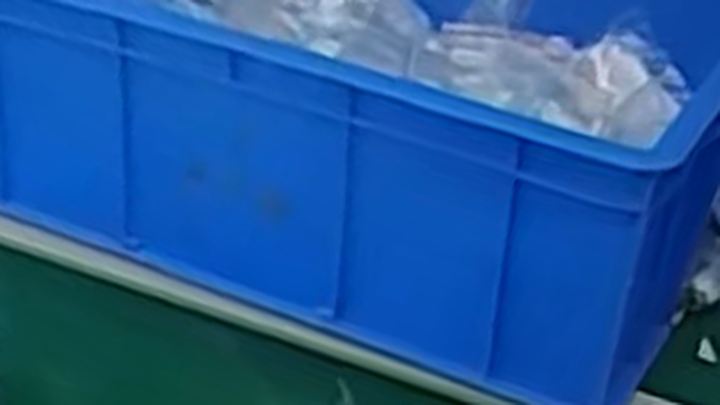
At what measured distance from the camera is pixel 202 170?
824 mm

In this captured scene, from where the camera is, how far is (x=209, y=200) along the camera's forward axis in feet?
2.728

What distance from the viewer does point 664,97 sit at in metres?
0.987

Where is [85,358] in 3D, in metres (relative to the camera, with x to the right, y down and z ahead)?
(-0.166, 0.094, 0.894)

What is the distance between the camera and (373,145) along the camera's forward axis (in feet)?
2.470

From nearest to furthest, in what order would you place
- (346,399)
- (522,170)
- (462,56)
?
(522,170)
(346,399)
(462,56)

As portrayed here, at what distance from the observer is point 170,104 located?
0.802m

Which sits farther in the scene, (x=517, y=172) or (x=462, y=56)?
(x=462, y=56)

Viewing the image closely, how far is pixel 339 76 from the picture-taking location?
730 mm

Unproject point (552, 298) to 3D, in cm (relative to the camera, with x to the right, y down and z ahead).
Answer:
(10.1, 5.1, 79.7)

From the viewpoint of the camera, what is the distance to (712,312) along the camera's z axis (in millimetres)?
854

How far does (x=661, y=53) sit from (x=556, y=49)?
0.217 feet

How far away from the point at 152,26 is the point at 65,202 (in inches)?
5.66

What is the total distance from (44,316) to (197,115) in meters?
0.183

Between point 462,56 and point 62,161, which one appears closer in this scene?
point 62,161

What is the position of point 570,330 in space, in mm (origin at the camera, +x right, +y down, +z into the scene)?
(113, 69, 814)

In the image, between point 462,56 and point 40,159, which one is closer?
point 40,159

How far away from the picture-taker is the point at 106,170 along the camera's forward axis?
33.51 inches

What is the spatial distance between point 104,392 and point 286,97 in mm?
249

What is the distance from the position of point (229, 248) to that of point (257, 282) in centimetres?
2.6

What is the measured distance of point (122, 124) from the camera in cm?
82.9

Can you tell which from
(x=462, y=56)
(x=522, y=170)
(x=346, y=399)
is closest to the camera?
(x=522, y=170)

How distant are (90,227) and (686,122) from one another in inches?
13.47
